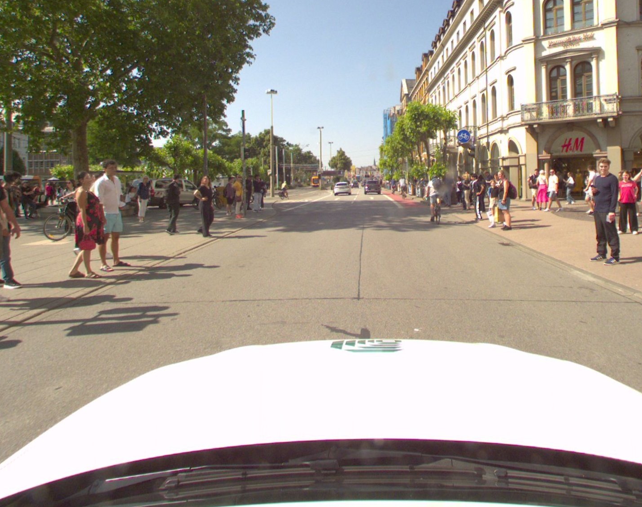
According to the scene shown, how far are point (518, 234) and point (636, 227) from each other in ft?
10.1

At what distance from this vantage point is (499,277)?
22.0 feet

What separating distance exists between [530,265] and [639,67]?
1974 centimetres

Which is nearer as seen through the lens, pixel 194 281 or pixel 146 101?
pixel 194 281

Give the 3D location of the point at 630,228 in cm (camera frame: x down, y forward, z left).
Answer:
(-59, 1067, -804)

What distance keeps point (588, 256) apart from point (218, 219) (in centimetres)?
1352

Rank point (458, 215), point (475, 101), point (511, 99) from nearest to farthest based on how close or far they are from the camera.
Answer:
point (458, 215)
point (511, 99)
point (475, 101)

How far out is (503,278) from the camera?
22.0ft

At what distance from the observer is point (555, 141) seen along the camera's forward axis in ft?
75.0

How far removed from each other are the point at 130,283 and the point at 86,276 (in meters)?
0.84

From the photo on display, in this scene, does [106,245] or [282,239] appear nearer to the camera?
[106,245]

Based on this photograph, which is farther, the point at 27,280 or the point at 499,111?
the point at 499,111

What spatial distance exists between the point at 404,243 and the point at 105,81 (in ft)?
46.4

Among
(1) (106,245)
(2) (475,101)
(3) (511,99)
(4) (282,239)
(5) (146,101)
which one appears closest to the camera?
(1) (106,245)

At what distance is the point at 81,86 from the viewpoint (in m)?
18.5

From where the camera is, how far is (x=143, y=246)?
1098 centimetres

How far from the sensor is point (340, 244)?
10289 millimetres

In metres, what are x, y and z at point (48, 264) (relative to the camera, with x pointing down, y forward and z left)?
(0.13, 9.01, 5.17)

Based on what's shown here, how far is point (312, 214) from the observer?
64.3 feet

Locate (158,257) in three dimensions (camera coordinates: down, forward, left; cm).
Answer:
(2, 939, 328)

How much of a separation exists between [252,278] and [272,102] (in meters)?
45.9

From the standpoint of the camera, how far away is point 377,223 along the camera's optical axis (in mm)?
15118

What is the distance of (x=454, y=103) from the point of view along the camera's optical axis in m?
39.5
